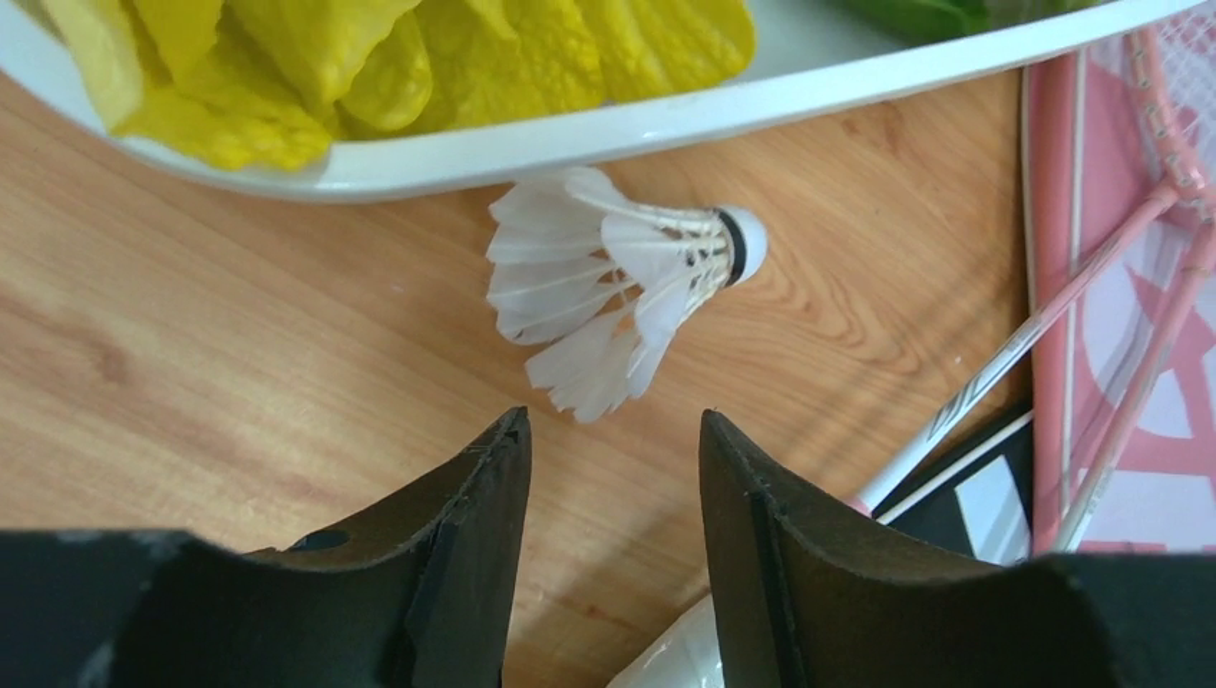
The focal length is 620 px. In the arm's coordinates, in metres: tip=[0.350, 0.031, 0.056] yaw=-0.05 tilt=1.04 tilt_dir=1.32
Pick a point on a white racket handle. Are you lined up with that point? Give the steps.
White racket handle: pixel (1163, 197)
Spot straight below the gripper: (572, 421)
Error right in the picture ≈ 0.235 m
Error up in the picture ≈ 0.091 m
Picture right, in the arm's axes = (cos(yaw), sin(yaw)) = (cos(-0.05), sin(-0.05)) = (0.999, -0.050)
Picture up, in the arm's axes = (-sin(yaw), cos(yaw)) = (0.050, 0.999)
Move = error right × picture right + error up × picture up = 0.235 × (0.999, -0.050) + 0.091 × (0.050, 0.999) = (0.239, 0.079) m
New position = tip + move = (0.350, 0.031) + (0.239, 0.079) = (0.589, 0.110) m
Distance to move = √(0.239² + 0.079²) = 0.252 m
Lined up (within 0.02 m)? 0.252 ≥ 0.02, so no
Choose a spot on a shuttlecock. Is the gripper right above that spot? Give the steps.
Shuttlecock: pixel (686, 258)
Spot straight below the gripper: (572, 421)
Error right in the picture ≈ 0.021 m
Error up in the picture ≈ 0.043 m
Picture right, in the arm's axes = (cos(yaw), sin(yaw)) = (cos(-0.05), sin(-0.05)) = (0.999, -0.050)
Picture up, in the arm's axes = (-sin(yaw), cos(yaw)) = (0.050, 0.999)
Move = error right × picture right + error up × picture up = 0.021 × (0.999, -0.050) + 0.043 × (0.050, 0.999) = (0.023, 0.042) m
New position = tip + move = (0.350, 0.031) + (0.023, 0.042) = (0.373, 0.073) m
Distance to move = √(0.023² + 0.042²) = 0.048 m
Lined up (within 0.02 m)? 0.048 ≥ 0.02, so no
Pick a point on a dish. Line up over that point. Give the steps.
Dish: pixel (803, 89)
Spot straight below the gripper: (572, 421)
Error right in the picture ≈ 0.030 m
Error up in the picture ≈ 0.071 m
Picture right, in the arm's axes = (cos(yaw), sin(yaw)) = (cos(-0.05), sin(-0.05)) = (0.999, -0.050)
Picture up, in the arm's axes = (-sin(yaw), cos(yaw)) = (0.050, 0.999)
Move = error right × picture right + error up × picture up = 0.030 × (0.999, -0.050) + 0.071 × (0.050, 0.999) = (0.034, 0.069) m
New position = tip + move = (0.350, 0.031) + (0.034, 0.069) = (0.384, 0.100) m
Distance to move = √(0.034² + 0.069²) = 0.077 m
Lined up to begin with (within 0.02 m)? 0.077 ≥ 0.02, so no
